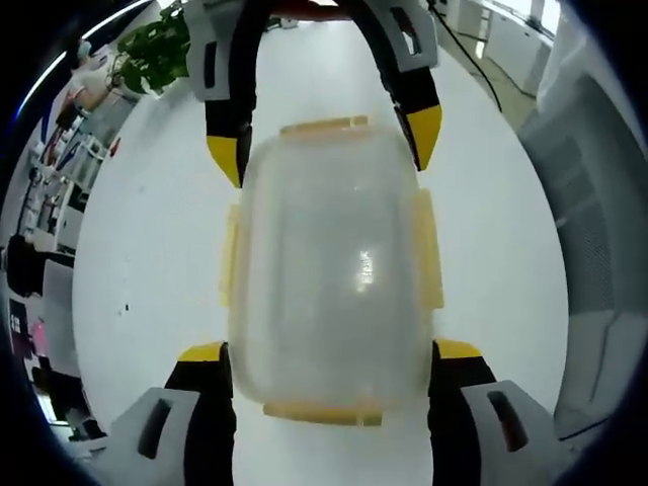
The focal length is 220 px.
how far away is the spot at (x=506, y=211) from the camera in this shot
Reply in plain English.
The estimated depth of the spot at (x=506, y=211) from the camera is 16.1 cm.
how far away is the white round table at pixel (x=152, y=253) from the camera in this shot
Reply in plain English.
The estimated depth of the white round table at pixel (x=152, y=253) from the camera is 22.3 cm.
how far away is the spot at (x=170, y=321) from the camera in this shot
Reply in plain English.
The estimated depth of the spot at (x=170, y=321) from the camera is 19.1 cm.
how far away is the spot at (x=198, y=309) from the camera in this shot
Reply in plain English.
The estimated depth of the spot at (x=198, y=309) from the camera is 18.9 cm.
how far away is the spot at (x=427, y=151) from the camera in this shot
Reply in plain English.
The estimated depth of the spot at (x=427, y=151) from the camera is 11.4 cm.
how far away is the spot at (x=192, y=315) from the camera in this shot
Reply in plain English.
The estimated depth of the spot at (x=192, y=315) from the camera is 18.8 cm.
